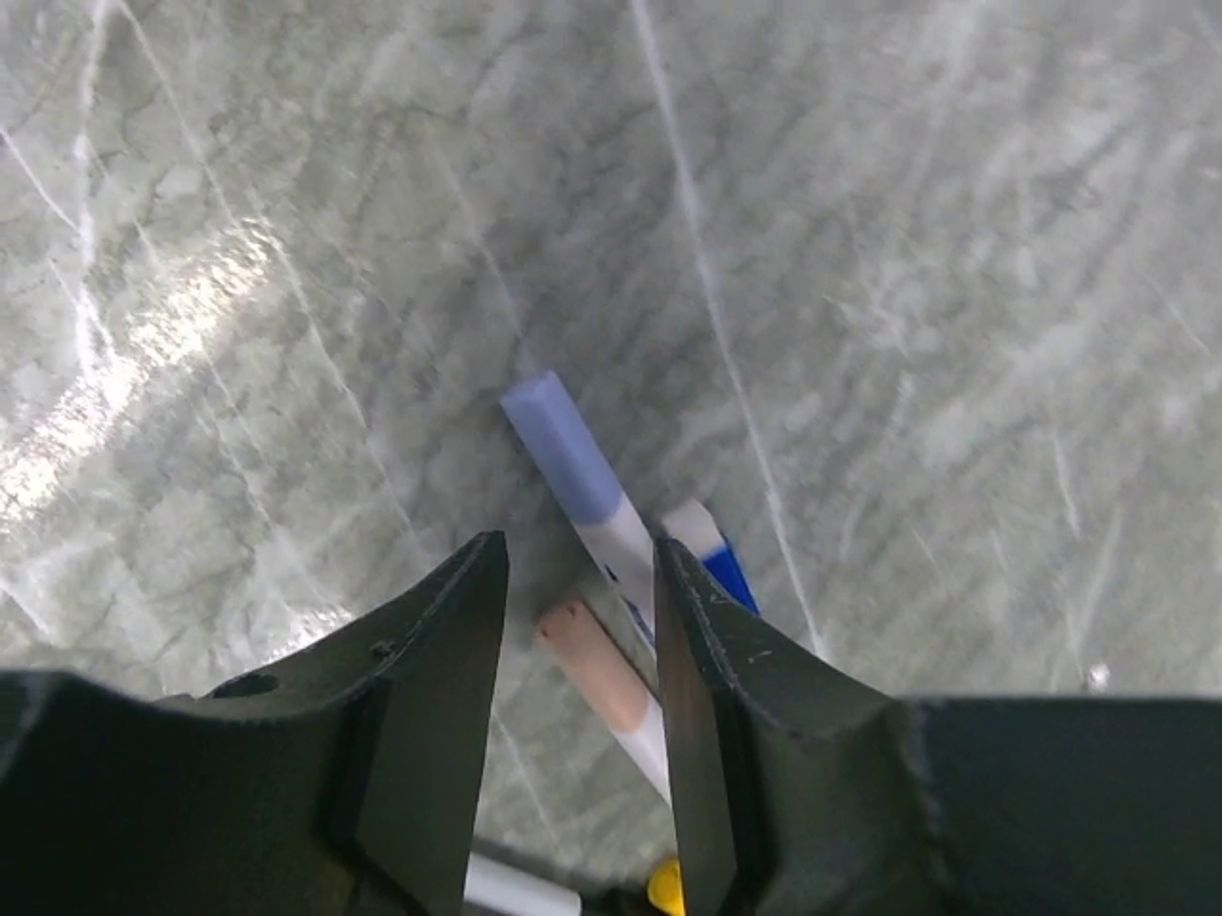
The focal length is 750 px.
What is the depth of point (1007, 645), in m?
0.203
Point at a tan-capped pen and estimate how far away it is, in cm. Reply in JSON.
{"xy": [600, 672], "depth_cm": 16.5}
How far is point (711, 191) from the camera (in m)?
0.145
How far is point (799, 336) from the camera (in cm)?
15.9
